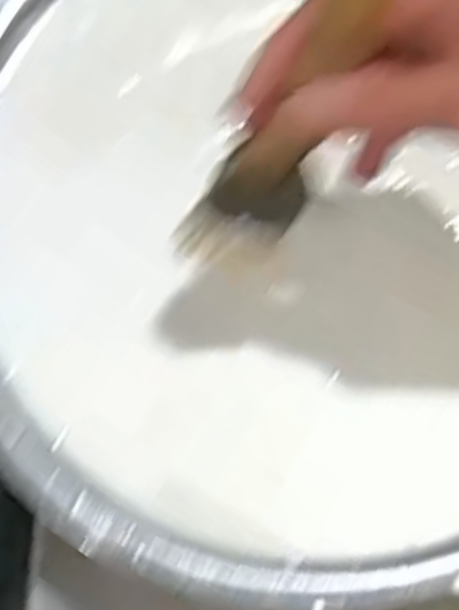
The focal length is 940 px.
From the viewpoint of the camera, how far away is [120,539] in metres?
0.377

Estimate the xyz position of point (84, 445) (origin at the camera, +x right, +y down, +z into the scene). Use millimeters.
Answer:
(-58, 55, 388)

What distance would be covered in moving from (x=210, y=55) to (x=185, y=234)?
125 mm

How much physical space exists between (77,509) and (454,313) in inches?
6.65

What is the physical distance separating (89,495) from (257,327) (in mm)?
94

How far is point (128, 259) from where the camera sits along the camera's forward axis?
0.412 meters

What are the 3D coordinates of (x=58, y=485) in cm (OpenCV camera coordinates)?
(-6.7, 6.9, 38.3)

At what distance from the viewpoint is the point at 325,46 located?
28.0 centimetres

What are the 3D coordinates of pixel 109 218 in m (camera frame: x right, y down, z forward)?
(-0.053, -0.039, 0.417)

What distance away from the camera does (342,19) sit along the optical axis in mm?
273

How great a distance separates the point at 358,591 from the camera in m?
0.371

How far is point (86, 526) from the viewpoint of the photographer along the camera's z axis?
0.378m

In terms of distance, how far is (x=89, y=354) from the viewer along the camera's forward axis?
0.399 metres

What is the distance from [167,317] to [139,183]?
6.4 cm

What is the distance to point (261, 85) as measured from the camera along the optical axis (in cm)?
29.5

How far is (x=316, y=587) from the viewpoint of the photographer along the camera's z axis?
1.221 ft

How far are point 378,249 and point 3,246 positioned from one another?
0.161 metres

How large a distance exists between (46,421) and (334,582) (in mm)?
128
